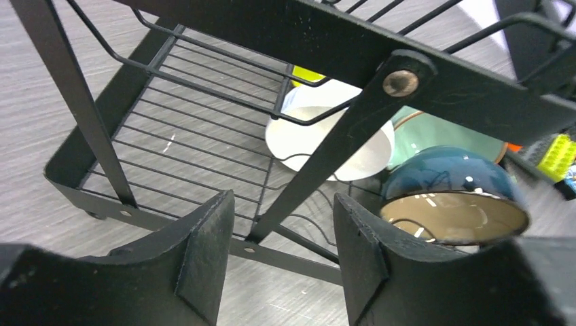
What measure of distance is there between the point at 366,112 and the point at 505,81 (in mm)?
39

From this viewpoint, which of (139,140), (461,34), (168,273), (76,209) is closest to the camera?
(168,273)

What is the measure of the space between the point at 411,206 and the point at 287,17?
240 millimetres

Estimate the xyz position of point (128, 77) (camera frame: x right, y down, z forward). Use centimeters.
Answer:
(-16.3, -9.0, 29.8)

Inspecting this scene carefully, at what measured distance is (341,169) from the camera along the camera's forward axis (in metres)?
0.317

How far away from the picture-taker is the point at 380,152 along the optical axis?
11.13 inches

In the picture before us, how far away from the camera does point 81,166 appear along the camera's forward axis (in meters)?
0.253

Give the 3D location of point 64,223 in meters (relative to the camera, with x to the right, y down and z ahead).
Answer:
(-0.192, 0.051, 0.249)

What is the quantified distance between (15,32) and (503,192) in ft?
1.672

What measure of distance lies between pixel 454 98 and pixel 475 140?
0.250m

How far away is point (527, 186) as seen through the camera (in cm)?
42.7

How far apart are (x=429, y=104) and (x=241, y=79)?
306 millimetres

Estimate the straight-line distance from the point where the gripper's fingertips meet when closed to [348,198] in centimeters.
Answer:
3.5

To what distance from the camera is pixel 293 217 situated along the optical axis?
12.06 inches

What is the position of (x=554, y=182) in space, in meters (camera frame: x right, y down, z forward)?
(0.376, 0.025, 0.409)

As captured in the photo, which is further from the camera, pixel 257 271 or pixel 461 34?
pixel 461 34

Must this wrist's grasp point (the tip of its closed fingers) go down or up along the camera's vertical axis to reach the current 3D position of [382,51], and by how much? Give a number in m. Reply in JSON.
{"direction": "up", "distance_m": 0.047}

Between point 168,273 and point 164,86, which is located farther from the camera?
point 164,86

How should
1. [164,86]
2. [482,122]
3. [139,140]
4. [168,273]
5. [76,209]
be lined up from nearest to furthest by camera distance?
1. [168,273]
2. [482,122]
3. [76,209]
4. [139,140]
5. [164,86]

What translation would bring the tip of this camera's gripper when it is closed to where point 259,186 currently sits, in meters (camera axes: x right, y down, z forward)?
(-0.028, 0.005, 0.162)

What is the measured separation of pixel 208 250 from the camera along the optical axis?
0.333 ft

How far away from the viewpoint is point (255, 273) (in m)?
0.272

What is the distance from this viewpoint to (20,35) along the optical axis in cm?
32.1

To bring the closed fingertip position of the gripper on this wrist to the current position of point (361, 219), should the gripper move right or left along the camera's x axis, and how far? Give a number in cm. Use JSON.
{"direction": "right", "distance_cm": 2.8}

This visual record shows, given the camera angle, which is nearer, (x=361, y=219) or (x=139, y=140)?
(x=361, y=219)

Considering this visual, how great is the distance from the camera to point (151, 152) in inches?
11.62

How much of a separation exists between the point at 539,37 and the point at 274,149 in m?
0.244
